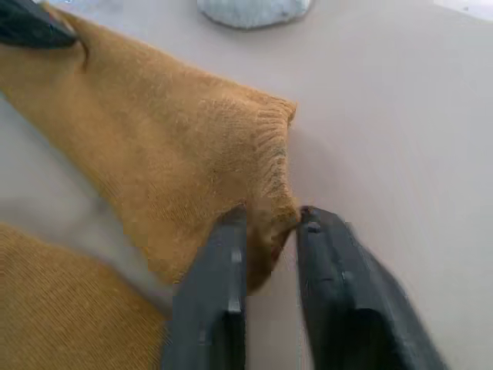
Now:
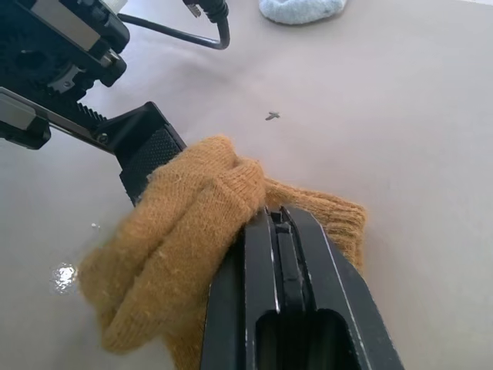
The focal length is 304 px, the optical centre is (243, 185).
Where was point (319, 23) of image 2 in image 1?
[273, 29]
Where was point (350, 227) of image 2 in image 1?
moved
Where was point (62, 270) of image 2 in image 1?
out of view
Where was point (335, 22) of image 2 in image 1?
[294, 27]
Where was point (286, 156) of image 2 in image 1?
hidden
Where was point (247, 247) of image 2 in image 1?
on the gripper
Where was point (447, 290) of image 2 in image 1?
out of view
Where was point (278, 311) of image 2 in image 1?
on the gripper
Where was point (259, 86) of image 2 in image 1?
hidden
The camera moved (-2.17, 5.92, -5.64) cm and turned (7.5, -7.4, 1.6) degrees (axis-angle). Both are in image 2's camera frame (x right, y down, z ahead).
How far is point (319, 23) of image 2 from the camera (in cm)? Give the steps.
Same point in image 1: (273, 29)
Lens distortion: small
With the camera's turn undone = (273, 29) rotated by (-7.5, 7.4, -1.6) degrees = (307, 73)
Parallax in y = 73 - 23 = 50 px
Pixels from centre = 73 - 185 = -112 px
Depth = (focal length * move down - pixels from centre * move ahead) / parallax = (304 * 5.92 - (-112) * (-5.64)) / 50 = (1799.68 - 631.68) / 50 = 1168 / 50 = 23.4 cm
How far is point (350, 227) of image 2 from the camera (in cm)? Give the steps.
Same point in image 1: it moved, so can't triangulate
Depth by eye ~ 10.5 cm
